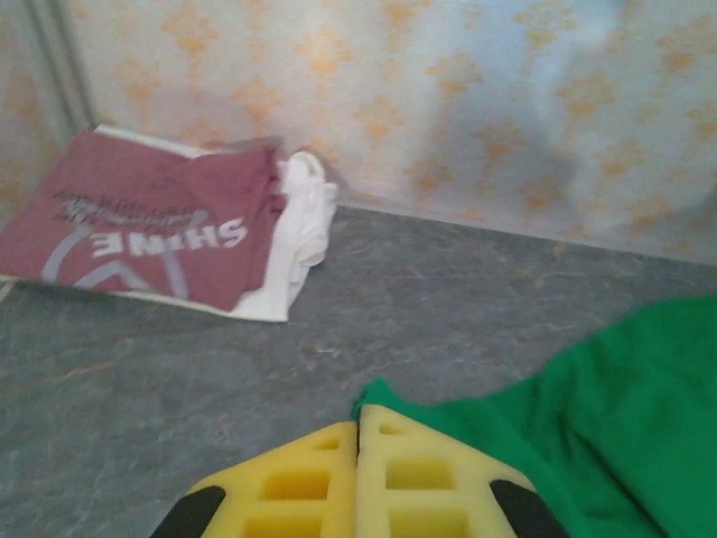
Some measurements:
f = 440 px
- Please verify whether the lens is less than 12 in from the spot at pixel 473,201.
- No.
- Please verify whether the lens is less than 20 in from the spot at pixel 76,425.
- Yes.
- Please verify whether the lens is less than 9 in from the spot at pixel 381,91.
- No.
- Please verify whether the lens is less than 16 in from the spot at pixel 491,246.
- No.
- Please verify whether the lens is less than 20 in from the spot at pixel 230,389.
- Yes.
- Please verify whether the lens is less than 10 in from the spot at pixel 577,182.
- No.
